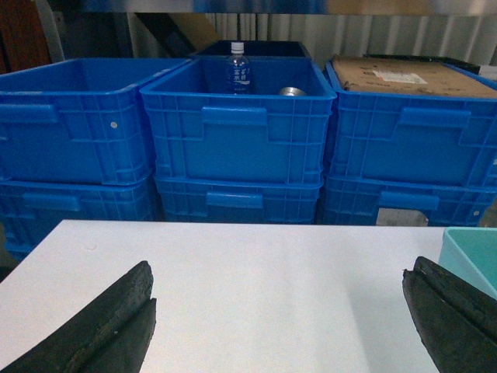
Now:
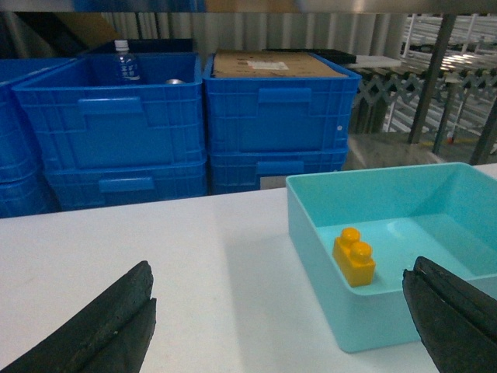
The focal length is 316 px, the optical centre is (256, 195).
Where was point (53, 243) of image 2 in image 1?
[161, 260]
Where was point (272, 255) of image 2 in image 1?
hidden
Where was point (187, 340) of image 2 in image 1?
out of view
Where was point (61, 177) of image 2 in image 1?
[170, 185]
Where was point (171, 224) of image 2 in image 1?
[284, 256]
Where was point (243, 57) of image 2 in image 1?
[366, 65]
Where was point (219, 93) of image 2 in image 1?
[352, 109]
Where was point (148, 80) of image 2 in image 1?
[257, 85]
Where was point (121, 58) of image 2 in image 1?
[235, 61]
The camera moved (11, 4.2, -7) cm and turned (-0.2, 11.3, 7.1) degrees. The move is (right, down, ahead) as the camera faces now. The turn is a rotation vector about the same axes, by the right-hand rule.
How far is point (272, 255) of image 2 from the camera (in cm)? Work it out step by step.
In image 1: hidden, so can't triangulate
Estimated depth ≈ 48.4 cm
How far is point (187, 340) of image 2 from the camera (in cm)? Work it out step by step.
In image 1: out of view, so can't triangulate
Estimated depth ≈ 35.9 cm
